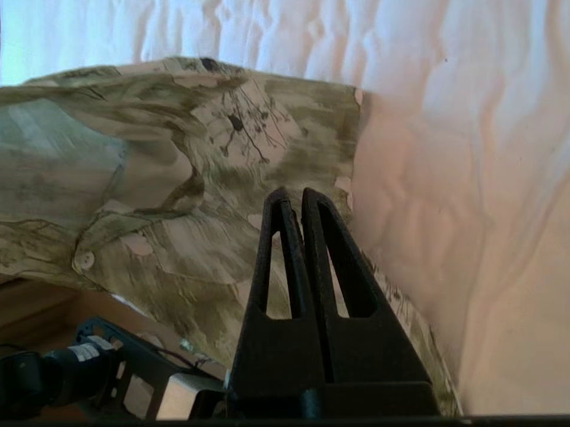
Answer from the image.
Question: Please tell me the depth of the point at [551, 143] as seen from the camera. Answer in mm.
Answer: 301

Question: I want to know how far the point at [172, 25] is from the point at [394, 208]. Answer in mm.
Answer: 365

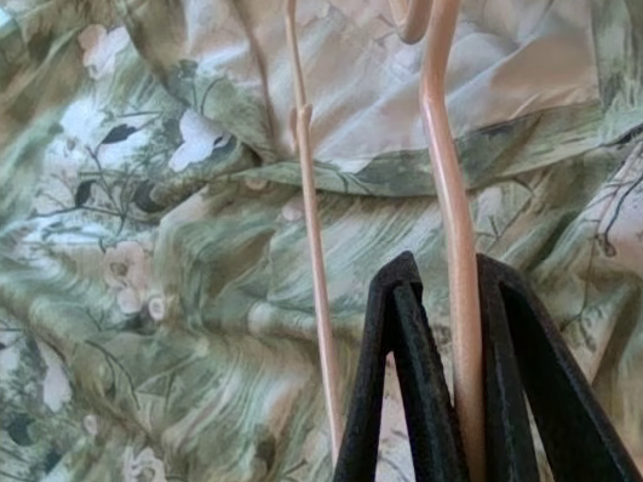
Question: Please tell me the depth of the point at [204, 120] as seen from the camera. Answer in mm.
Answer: 475

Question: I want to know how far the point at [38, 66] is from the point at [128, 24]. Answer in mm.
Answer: 110

